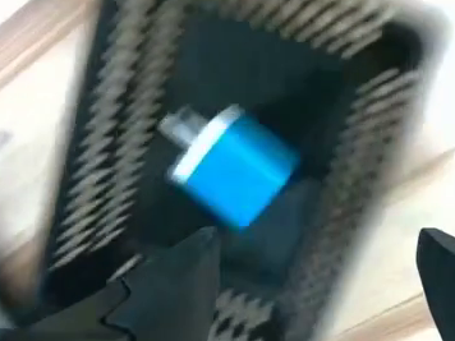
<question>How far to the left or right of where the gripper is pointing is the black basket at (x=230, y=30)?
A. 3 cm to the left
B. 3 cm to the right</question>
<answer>A</answer>
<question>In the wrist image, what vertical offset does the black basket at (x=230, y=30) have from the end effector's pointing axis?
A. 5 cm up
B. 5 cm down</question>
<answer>A</answer>
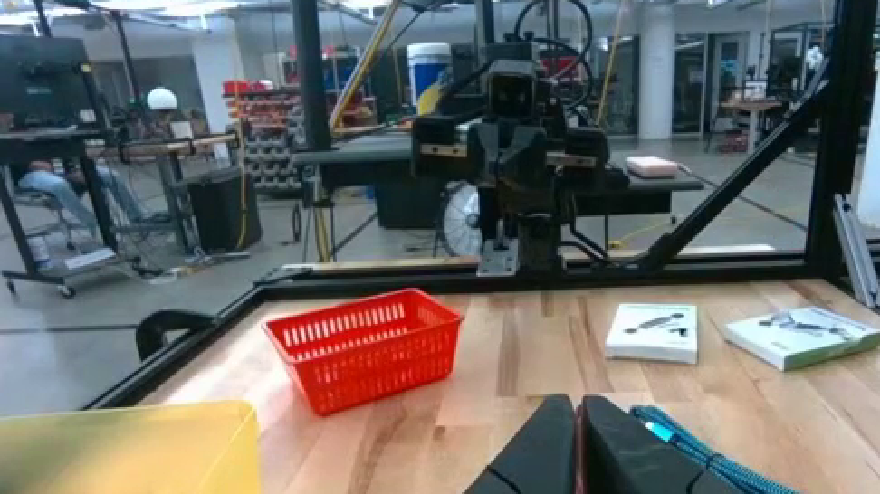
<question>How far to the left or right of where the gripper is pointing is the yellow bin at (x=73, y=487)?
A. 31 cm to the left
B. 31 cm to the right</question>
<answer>A</answer>
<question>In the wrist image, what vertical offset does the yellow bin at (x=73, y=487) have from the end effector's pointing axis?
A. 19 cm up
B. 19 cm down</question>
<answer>B</answer>
